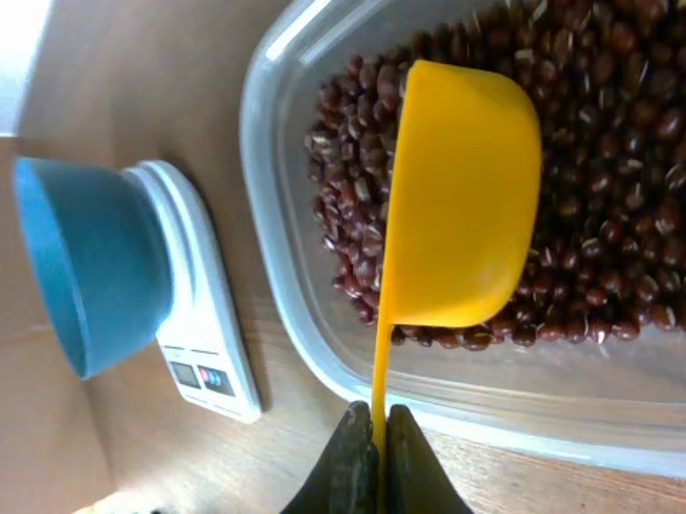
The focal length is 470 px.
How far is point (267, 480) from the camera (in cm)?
39.4
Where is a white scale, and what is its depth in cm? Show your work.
Pixel: (199, 340)
Edge pixels: (151, 162), (219, 413)
Size in the image = sqrt((219 - 151)^2 + (413 - 162)^2) = 260 px
Physical size: about 21.6 cm
Distance from the camera = focal length * physical size / size in the image = 470 * 21.6 / 260 = 39.0 cm
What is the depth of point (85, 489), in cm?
101.8
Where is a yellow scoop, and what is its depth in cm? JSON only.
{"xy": [466, 176], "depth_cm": 9.7}
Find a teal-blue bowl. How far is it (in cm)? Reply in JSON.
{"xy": [89, 219], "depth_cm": 29.6}
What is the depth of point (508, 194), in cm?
10.0
